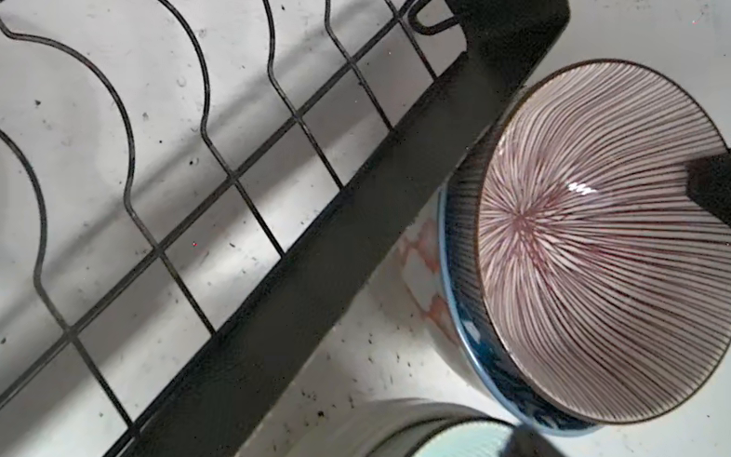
The distance from the camera to the spot at 638,428 is 15.1 in.
In the real scene, the spot at 141,342 and the blue bowl seen at 465,324 are separated by 4.2 in, point to point.
The range from the camera to the spot at 576,409 is 9.7 in.
Measured from the camera, the blue bowl seen at 465,324 sits behind the spot at 9,121 by 2.4 in.
Depth comparison of the spot at 644,87 and the spot at 141,342: the farther is the spot at 644,87.
